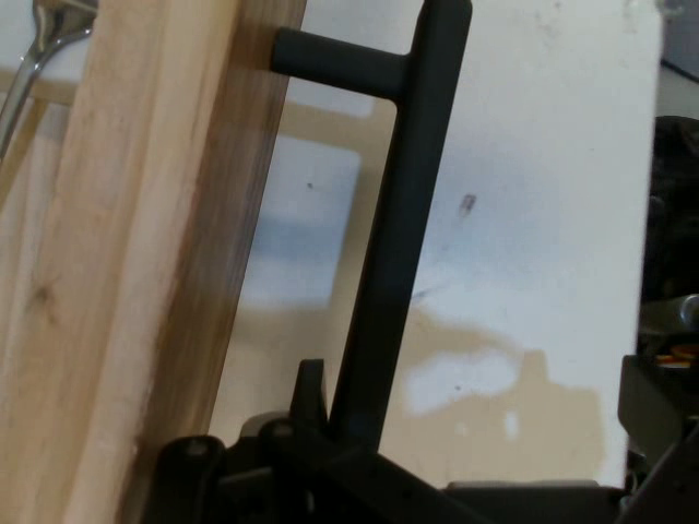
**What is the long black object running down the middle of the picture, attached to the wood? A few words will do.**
A black bar handle

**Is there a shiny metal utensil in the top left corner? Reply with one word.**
Yes

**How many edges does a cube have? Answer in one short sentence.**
A cube has 12 edges.

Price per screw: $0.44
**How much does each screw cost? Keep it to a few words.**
$0.44 per screw

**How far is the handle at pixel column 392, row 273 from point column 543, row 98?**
14.1 centimeters

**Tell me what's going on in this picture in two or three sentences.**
A close-up view shows the edge of a light wooden drawer or box with a black bar handle fixed to it, above a white surface with some marks and shadows on it. Part of a shiny metal utensil shows in the top left, and dark gripper parts reach in along the bottom. Some dark, cluttered items are at the right edge.

